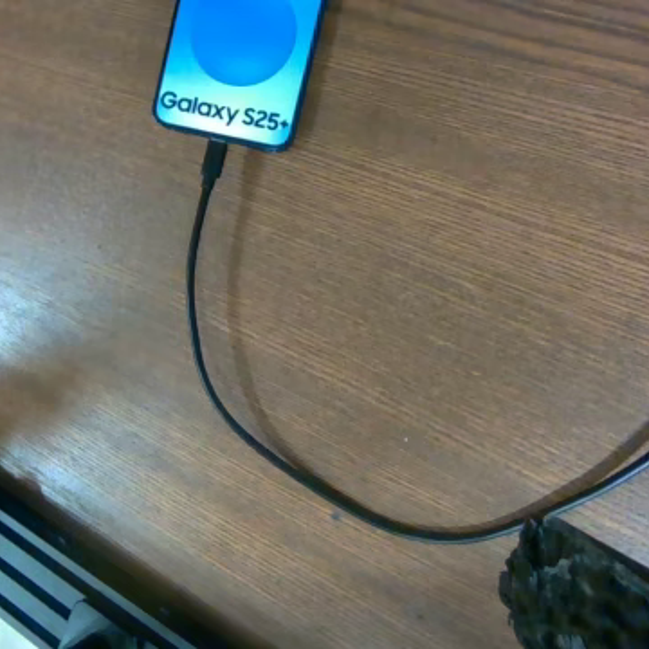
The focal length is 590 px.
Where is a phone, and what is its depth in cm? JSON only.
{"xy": [242, 42], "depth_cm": 29.9}
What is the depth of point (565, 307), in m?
0.256
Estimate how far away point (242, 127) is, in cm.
29.7
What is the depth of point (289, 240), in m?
0.307
